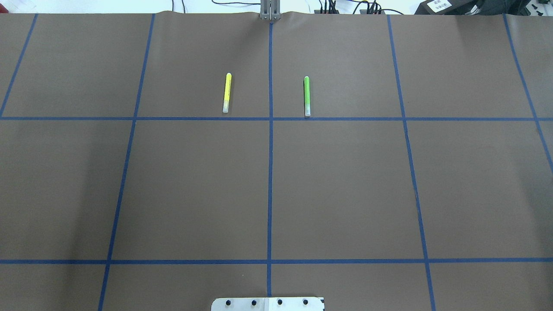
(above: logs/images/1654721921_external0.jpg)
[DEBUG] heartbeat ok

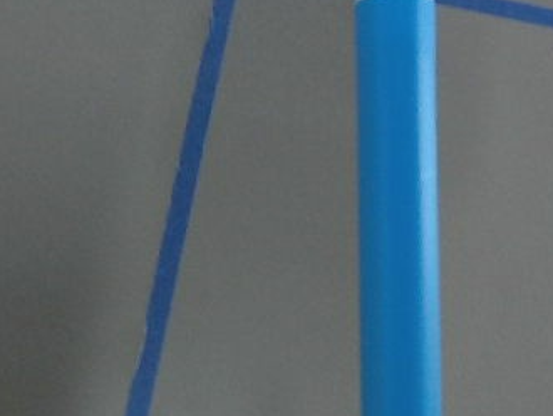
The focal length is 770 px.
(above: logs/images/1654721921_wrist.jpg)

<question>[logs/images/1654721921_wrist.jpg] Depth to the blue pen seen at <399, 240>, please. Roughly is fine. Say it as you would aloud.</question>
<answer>Fourteen centimetres.</answer>
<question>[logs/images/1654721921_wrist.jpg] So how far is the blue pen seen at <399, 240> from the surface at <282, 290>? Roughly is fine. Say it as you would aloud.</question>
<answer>Twenty-three centimetres.</answer>
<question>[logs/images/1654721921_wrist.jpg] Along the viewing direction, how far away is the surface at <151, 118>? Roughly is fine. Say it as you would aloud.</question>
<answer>Thirty-six centimetres.</answer>
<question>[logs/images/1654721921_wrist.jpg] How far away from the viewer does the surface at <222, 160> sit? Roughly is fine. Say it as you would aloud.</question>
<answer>Thirty-seven centimetres.</answer>
